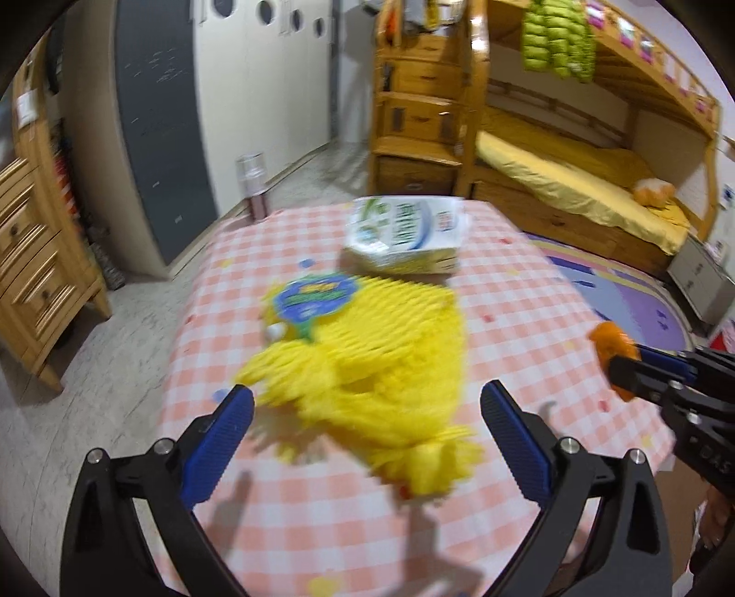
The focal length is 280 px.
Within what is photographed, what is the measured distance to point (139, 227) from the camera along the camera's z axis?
73.2 centimetres

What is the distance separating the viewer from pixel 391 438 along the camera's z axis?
5.44 inches

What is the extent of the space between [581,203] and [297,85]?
70.57 inches

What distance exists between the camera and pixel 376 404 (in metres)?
0.145

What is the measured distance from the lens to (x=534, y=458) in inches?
2.47

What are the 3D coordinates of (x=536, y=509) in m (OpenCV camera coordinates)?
(0.108, 0.127, 0.122)

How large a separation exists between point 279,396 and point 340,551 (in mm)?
96

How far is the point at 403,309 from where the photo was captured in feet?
0.648

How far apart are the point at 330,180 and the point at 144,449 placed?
5.337 feet

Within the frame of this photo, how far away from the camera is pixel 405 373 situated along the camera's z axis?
0.162 metres

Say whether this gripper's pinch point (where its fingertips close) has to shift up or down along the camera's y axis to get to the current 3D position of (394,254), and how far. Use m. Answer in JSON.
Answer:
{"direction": "up", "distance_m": 0.085}

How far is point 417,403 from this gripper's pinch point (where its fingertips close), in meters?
0.031

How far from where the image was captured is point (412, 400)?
14.1 cm

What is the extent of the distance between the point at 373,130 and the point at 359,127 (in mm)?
1470

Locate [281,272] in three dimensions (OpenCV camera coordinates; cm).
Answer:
(-8.7, -3.9, 28.0)

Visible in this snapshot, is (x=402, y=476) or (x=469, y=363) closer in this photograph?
(x=402, y=476)

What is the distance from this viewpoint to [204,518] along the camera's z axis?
0.382ft

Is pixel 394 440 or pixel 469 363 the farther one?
pixel 469 363

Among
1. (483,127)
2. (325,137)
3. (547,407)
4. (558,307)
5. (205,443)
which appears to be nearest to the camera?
(205,443)

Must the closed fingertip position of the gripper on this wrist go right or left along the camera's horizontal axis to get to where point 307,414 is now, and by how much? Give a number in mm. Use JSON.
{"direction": "left", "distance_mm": 29}

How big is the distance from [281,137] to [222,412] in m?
1.786

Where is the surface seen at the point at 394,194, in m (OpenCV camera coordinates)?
(0.151, -0.619, 1.425)

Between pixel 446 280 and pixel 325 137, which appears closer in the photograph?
pixel 446 280

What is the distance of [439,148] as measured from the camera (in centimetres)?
128.0

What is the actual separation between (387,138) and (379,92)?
0.383 m

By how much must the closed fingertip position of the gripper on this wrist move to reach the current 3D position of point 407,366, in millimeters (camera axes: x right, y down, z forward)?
(25, -1, 37)

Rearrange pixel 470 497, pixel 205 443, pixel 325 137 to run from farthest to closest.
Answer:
pixel 325 137 > pixel 470 497 > pixel 205 443
